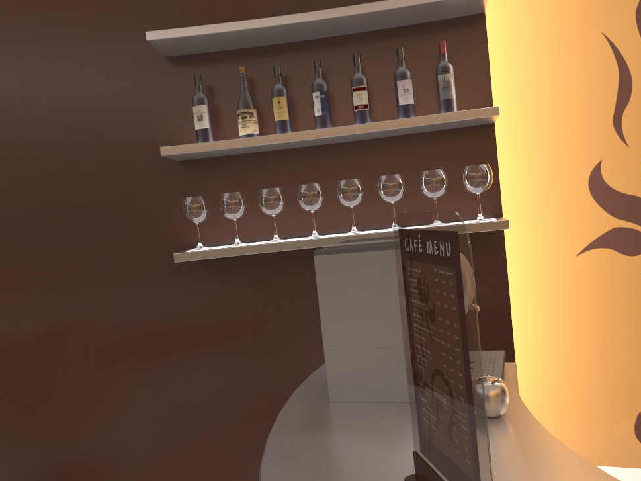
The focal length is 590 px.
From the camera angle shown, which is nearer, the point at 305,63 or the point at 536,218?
the point at 305,63

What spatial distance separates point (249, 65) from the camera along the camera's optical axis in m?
2.53

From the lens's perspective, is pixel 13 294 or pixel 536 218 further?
pixel 536 218

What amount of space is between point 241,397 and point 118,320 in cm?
64

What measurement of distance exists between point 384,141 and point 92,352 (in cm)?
157

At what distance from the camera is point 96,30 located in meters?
2.51

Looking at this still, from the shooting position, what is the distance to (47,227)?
99.8 inches

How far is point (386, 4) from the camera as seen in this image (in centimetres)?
221

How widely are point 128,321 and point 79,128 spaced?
33.8 inches

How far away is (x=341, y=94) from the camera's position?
250 centimetres

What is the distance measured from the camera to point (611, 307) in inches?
118

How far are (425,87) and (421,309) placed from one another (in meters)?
1.82

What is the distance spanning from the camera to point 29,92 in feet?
8.20

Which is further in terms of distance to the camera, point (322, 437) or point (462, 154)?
point (462, 154)

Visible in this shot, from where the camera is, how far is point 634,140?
2896mm

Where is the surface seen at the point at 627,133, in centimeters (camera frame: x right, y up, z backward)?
(153, 53, -291)

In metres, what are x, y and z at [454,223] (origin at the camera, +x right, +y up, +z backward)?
(0.15, 0.02, -0.68)

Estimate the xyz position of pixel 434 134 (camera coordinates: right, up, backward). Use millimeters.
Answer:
(479, 443, -2456)

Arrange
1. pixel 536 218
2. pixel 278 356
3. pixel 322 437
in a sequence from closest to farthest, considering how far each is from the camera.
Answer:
pixel 322 437, pixel 278 356, pixel 536 218

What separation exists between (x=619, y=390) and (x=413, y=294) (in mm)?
2707

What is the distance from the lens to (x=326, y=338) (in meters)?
1.29

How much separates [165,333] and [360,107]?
129 cm

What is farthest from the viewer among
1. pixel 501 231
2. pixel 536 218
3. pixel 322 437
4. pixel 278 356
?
pixel 536 218
